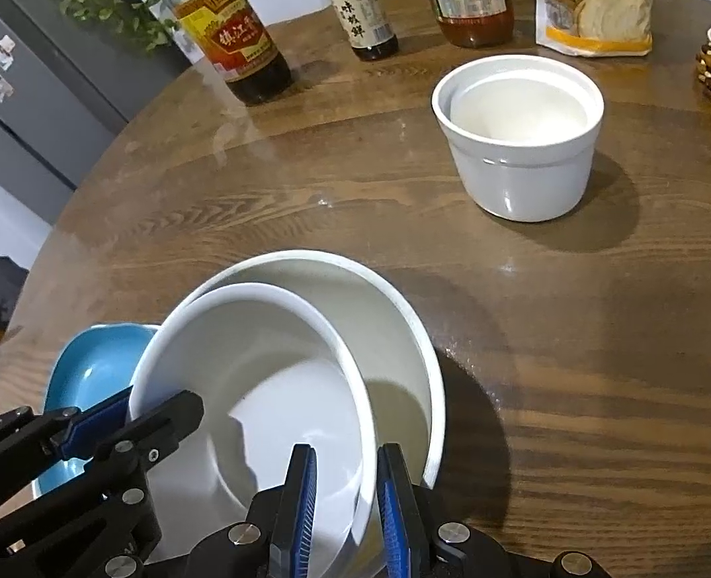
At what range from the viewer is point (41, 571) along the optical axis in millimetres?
58

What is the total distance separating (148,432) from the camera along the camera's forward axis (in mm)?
128

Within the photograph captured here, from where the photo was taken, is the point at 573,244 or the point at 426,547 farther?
the point at 573,244

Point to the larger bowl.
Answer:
(399,335)

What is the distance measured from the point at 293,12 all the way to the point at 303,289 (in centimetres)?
145.4

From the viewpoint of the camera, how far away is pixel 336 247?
0.790 feet

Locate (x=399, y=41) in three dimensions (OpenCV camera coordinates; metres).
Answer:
(0.046, -0.257, 0.363)

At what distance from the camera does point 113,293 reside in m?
0.310

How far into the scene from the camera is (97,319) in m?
0.303

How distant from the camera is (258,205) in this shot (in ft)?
0.952

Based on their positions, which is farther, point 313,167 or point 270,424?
point 313,167

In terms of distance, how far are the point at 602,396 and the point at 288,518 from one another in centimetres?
14.0

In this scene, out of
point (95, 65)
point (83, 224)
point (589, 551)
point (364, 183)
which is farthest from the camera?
point (95, 65)

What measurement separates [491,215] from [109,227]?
37.8 centimetres

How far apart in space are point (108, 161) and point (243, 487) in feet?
1.751

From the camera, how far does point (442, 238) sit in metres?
0.218

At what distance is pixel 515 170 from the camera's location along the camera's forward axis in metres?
0.166

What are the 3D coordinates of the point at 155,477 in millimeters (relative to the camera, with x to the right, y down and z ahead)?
(-86, 78, 146)
